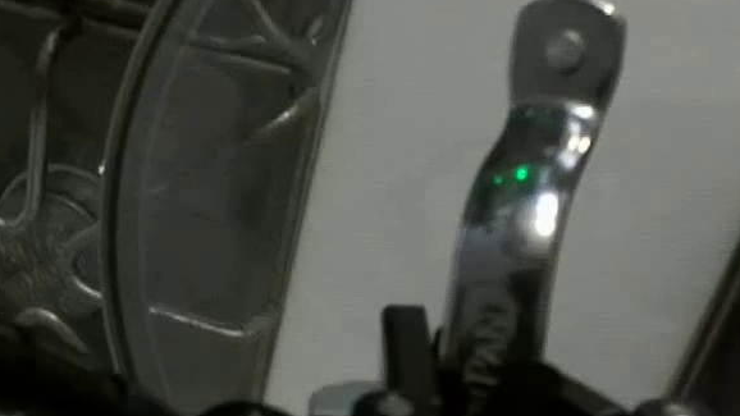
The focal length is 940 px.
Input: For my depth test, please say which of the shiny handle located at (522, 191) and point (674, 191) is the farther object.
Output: point (674, 191)
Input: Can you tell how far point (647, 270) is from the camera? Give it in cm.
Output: about 38.9 cm
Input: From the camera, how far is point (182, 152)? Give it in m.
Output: about 0.396 m
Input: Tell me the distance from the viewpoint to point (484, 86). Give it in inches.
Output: about 14.7 in
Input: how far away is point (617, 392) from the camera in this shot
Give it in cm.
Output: about 40.8 cm
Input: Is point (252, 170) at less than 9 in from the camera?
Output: no
